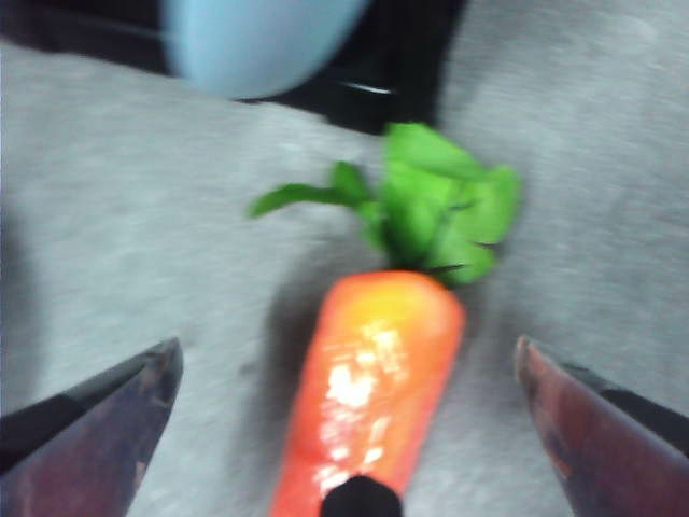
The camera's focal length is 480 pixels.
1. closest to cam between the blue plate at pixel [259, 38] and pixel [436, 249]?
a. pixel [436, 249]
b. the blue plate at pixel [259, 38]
b
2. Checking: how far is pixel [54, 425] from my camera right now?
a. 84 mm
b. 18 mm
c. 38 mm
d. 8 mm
a
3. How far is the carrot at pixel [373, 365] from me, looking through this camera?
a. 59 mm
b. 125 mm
b
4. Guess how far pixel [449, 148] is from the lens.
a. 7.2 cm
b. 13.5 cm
b
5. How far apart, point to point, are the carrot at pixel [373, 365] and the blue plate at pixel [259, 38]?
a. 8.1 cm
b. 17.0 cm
a
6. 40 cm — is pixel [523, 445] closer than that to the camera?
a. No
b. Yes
b
